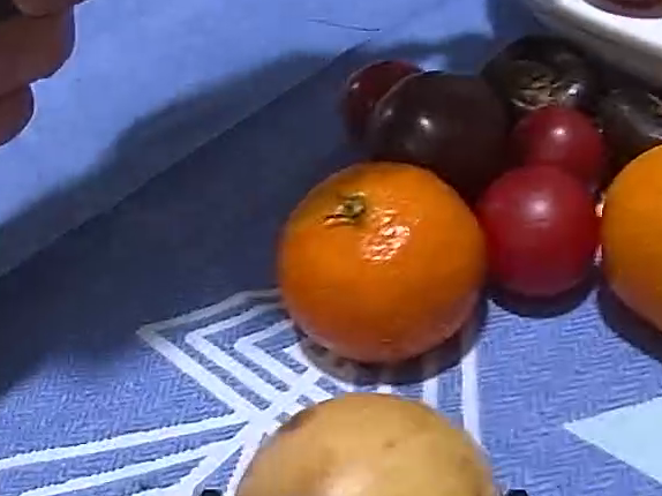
Operator: To bring the orange fruit seen at (378, 258) to the red tomato seen at (539, 217), is the motion to the right or to the left in the image?
Robot: right
Operator: Is the width of the orange fruit seen at (378, 258) small enough for fingers that open to 10cm? Write 1 for yes and 0 for no.
Robot: 1
